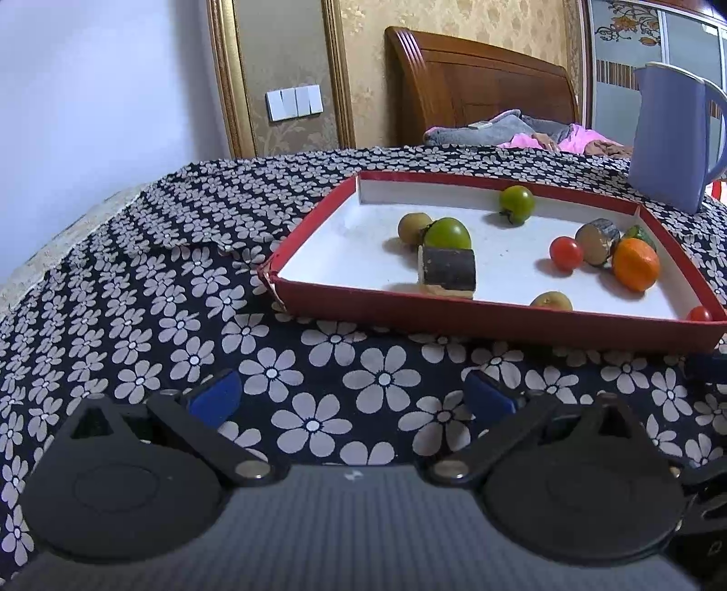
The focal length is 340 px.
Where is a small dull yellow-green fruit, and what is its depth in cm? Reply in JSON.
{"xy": [412, 224], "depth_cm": 25.5}
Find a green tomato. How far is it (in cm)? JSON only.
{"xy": [516, 200], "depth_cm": 27.8}
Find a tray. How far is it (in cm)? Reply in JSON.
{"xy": [344, 265], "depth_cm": 25.6}
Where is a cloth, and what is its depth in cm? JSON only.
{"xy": [145, 308], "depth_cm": 24.4}
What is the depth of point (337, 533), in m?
0.044
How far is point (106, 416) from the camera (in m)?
0.064
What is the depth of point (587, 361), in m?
0.160
